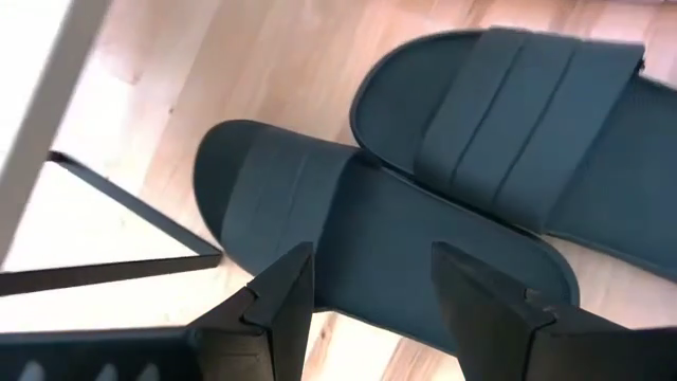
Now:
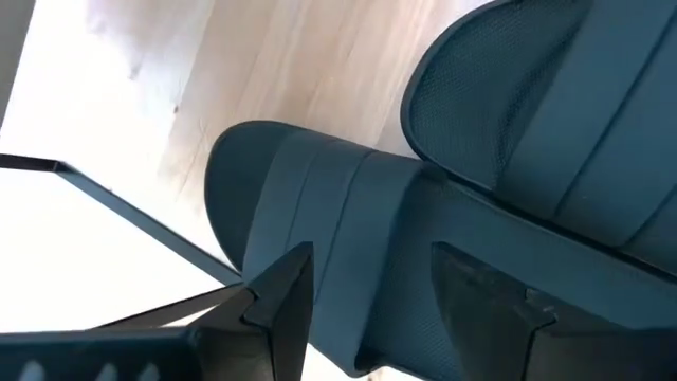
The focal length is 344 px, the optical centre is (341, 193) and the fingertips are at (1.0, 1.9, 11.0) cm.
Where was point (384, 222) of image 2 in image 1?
[326, 197]
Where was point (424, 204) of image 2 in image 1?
[363, 185]
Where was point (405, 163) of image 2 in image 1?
[345, 150]
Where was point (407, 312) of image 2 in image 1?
[347, 267]
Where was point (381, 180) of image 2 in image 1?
[325, 163]
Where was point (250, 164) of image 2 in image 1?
[230, 154]
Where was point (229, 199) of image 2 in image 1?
[211, 184]
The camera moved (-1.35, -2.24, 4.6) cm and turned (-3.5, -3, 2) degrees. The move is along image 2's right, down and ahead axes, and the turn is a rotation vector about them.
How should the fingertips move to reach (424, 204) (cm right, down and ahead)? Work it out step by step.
Match in image 1: (363, 185)
Lens distortion: small
Corrected for the turn = (363, 185) rotated by (3.5, 3, -2) degrees = (381, 163)
Disparity in x = 381 - 424 = -43 px
Pixels from centre = 381 - 341 = 40 px
Depth = (focal length * move right - pixels from centre * move ahead) / disparity = (344 * (-1.35) - 40 * 4.6) / (-43) = (-464.4 - 184) / (-43) = -648.4 / (-43) = 15.1 cm
Right of the camera = (x - centre x) * depth / focal length = (424 - 341) * 15.1 / 344 = 3.6 cm
Down from the camera = (y - centre y) * depth / focal length = (204 - 193) * 15.1 / 344 = 0.5 cm
From the fingertips = (right, down, depth) - fingertips = (3.6, 0.5, 15.1) - (1.0, 1.9, 11.0) = (2.6, -1.4, 4.1) cm
Is that point where the fingertips would close? no
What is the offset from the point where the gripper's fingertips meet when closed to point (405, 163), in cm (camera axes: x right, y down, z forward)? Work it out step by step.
Match in image 1: (345, 150)
Lens distortion: small
Corrected for the turn = (345, 150) rotated by (3.5, 3, -2) degrees = (361, 128)
Disparity in x = 361 - 405 = -44 px
Pixels from centre = 361 - 341 = 20 px
Depth = (focal length * move right - pixels from centre * move ahead) / disparity = (344 * (-1.35) - 20 * 4.6) / (-44) = (-464.4 - 92) / (-44) = -556.4 / (-44) = 12.6 cm
Right of the camera = (x - centre x) * depth / focal length = (405 - 341) * 12.6 / 344 = 2.3 cm
Down from the camera = (y - centre y) * depth / focal length = (163 - 193) * 12.6 / 344 = -1.1 cm
From the fingertips = (right, down, depth) - fingertips = (2.3, -1.1, 12.6) - (1.0, 1.9, 11.0) = (1.3, -3.0, 1.6) cm
Is that point where the fingertips would close? no
